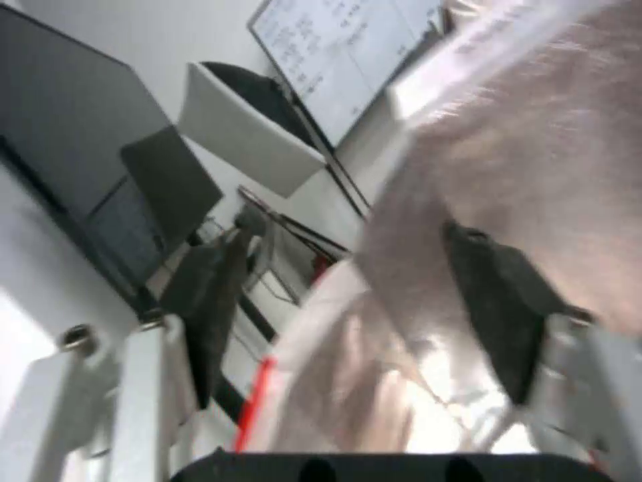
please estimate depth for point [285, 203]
It's 2851 millimeters away.

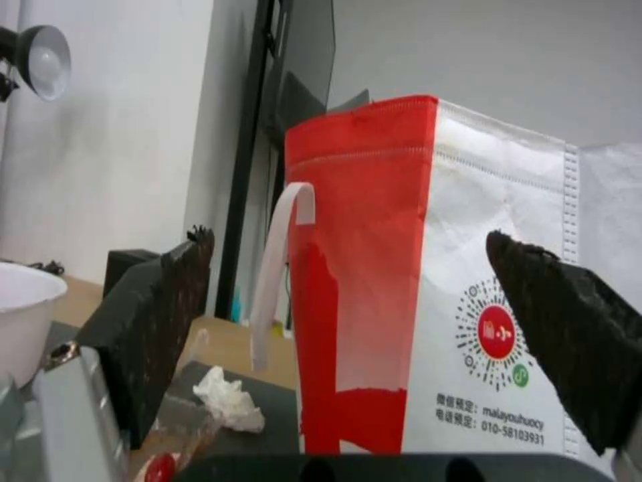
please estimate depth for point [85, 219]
It's 897 millimeters away.

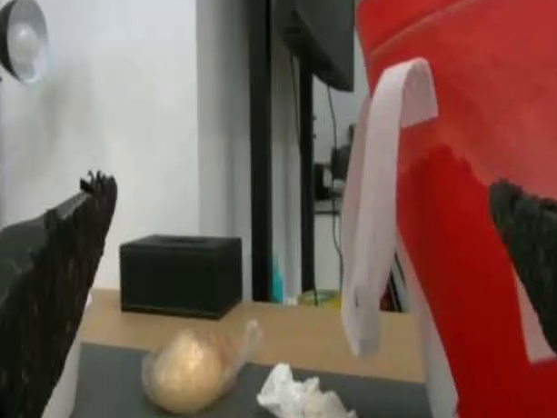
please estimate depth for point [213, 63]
It's 958 millimeters away.

